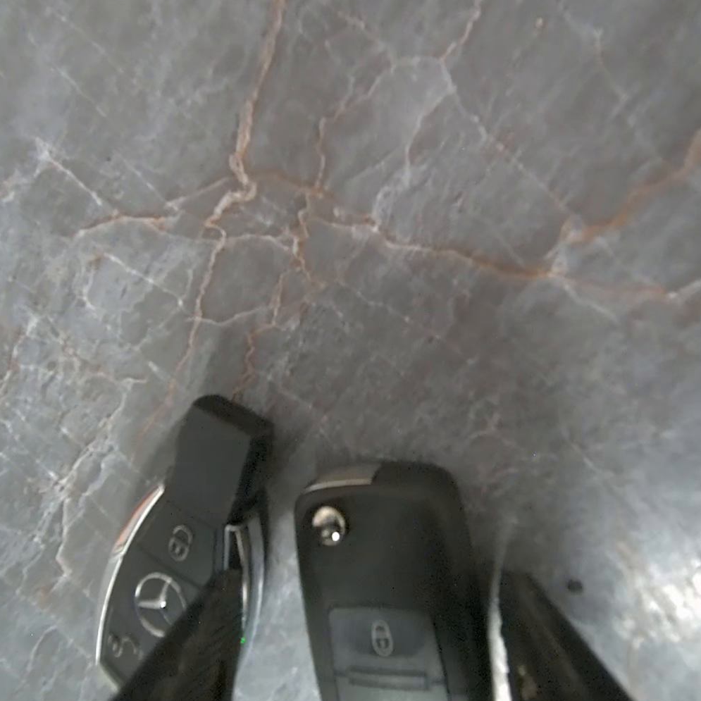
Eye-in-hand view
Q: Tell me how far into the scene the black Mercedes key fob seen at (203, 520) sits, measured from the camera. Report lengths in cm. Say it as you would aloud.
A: Nine centimetres
